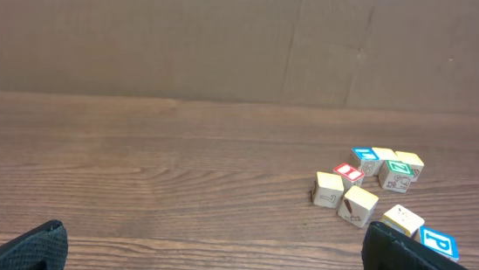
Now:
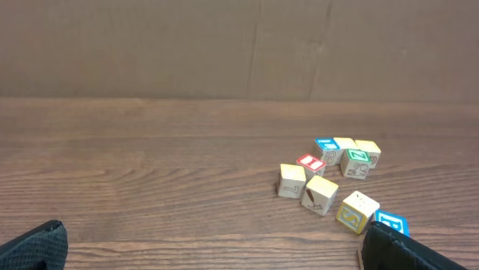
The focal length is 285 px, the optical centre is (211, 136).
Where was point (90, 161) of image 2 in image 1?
[126, 158]
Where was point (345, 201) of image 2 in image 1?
[386, 214]
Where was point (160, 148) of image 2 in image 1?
[194, 149]
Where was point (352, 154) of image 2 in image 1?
[393, 165]
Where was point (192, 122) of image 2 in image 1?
[225, 125]
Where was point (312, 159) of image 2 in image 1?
[350, 168]
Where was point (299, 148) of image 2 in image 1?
[336, 156]
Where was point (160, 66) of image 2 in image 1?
[195, 68]
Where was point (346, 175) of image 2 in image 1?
[385, 187]
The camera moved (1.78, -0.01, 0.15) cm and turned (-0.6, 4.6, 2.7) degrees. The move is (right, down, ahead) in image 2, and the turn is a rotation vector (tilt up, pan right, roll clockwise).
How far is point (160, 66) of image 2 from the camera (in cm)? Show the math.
Same point in image 1: (195, 68)
Lens distortion: small
With the camera's turn undone = (195, 68) rotated by (0.6, -4.6, -2.7) degrees = (169, 66)
Parallax in x = 169 - 160 = 9 px, too small to triangulate
Depth ≈ 57.4 cm
